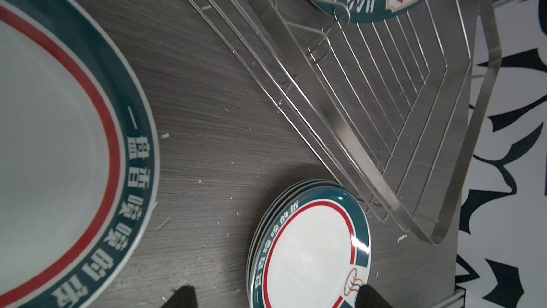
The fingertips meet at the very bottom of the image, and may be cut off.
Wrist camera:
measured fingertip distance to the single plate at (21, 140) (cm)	16.2
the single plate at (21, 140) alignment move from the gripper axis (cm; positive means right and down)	[-14.2, -4.8]
